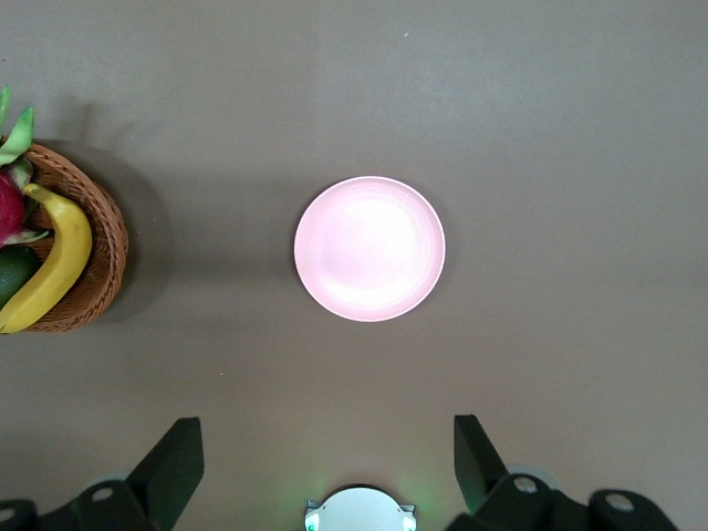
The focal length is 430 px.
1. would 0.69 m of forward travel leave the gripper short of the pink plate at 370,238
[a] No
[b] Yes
a
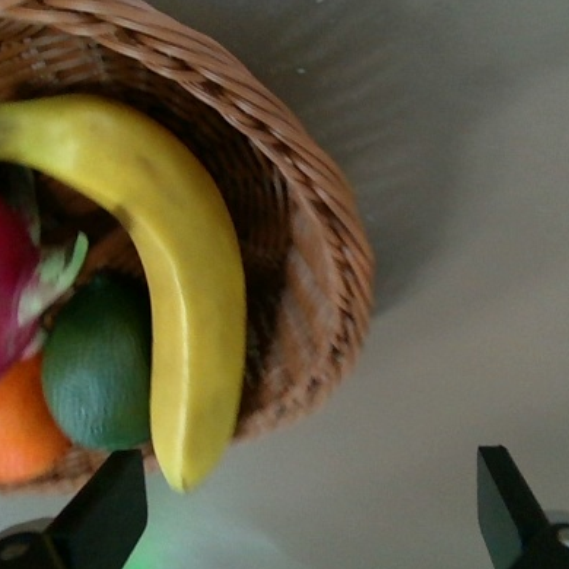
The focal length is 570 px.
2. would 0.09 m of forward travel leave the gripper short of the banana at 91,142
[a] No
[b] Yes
a
